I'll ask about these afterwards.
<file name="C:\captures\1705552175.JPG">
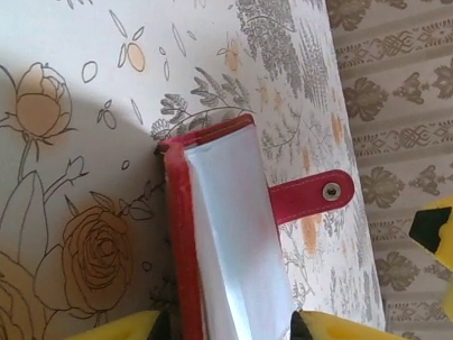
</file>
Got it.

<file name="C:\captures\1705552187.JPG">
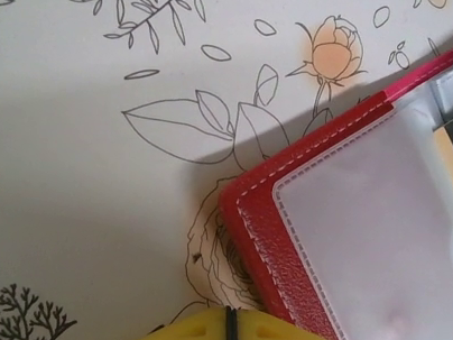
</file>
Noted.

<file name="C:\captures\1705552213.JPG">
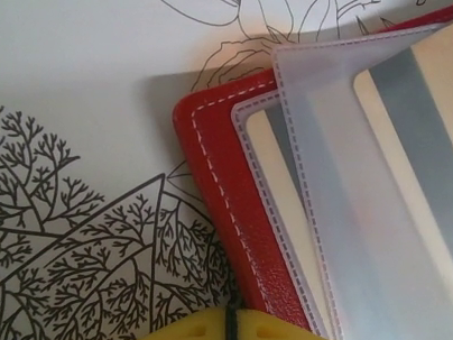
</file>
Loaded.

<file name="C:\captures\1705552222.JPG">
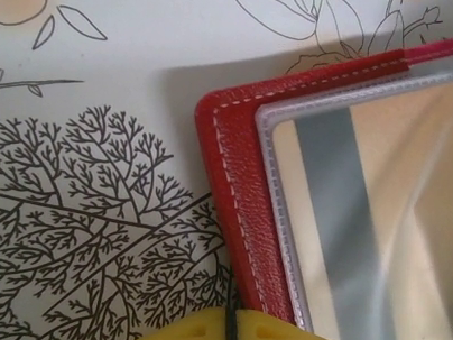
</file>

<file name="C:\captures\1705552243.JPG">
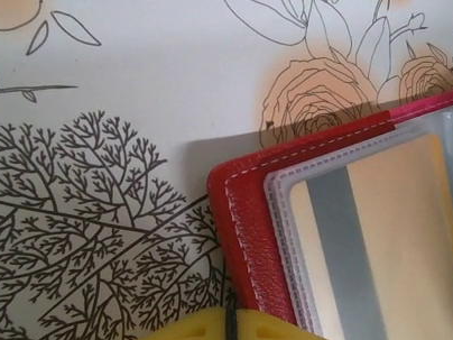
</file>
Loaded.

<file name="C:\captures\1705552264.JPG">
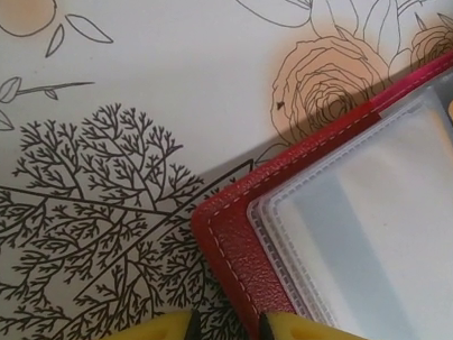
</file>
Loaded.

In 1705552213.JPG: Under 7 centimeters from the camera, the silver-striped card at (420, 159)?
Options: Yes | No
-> No
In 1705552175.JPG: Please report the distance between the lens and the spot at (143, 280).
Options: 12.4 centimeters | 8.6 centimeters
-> 12.4 centimeters
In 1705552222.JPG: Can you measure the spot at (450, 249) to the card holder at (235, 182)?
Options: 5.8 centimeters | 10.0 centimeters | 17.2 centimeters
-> 5.8 centimeters
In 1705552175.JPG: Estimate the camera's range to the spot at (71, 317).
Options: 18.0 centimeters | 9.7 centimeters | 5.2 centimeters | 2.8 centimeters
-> 9.7 centimeters
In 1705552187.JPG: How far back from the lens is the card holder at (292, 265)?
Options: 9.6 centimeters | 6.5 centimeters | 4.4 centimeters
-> 9.6 centimeters
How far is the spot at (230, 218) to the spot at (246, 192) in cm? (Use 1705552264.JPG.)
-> 0.7 centimeters
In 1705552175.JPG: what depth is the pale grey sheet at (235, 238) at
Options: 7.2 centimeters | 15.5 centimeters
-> 15.5 centimeters
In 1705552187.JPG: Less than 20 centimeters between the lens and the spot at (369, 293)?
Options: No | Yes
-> Yes
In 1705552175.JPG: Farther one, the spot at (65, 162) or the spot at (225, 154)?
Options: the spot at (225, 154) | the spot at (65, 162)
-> the spot at (225, 154)
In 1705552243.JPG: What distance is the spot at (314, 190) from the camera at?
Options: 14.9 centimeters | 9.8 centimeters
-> 9.8 centimeters
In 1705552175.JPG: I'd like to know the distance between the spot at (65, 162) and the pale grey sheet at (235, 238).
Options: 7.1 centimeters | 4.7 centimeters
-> 7.1 centimeters
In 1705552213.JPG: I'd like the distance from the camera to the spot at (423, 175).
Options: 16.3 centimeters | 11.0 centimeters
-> 11.0 centimeters
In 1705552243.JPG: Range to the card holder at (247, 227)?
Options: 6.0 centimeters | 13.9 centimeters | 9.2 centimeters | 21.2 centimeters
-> 9.2 centimeters
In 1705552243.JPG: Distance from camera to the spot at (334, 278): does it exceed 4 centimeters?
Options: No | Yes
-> Yes
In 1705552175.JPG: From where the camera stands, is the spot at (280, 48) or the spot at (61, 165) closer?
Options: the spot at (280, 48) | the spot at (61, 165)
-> the spot at (61, 165)
